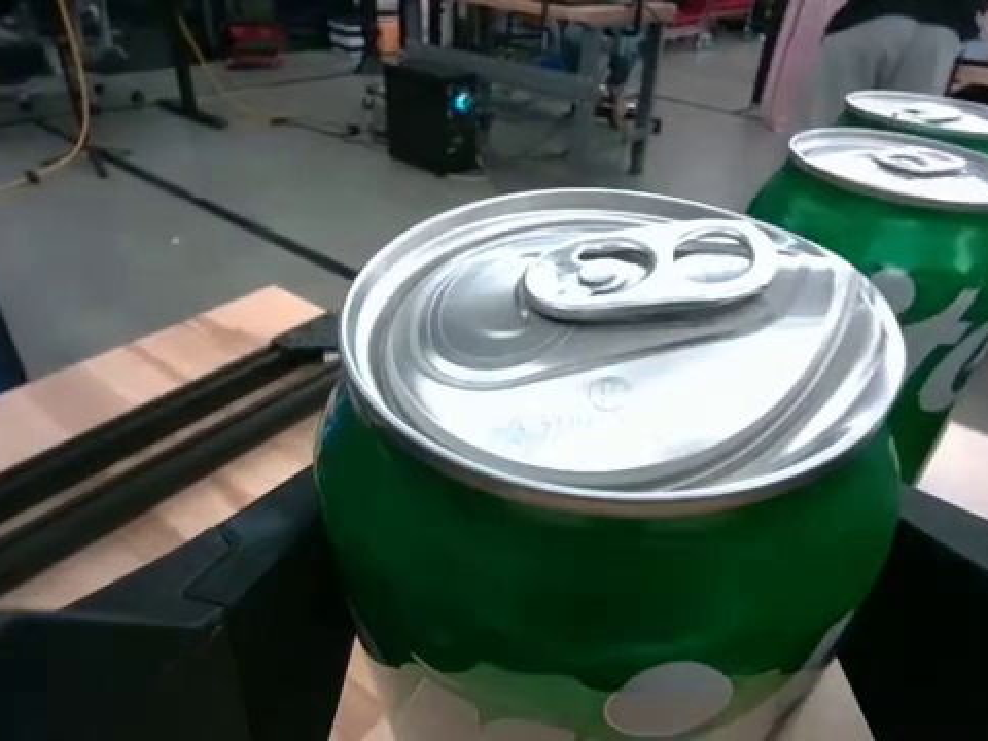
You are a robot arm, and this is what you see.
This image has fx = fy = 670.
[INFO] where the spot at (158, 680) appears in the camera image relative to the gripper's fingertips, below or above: below
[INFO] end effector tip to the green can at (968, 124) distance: 16.8 cm
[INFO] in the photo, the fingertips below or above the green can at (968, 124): below
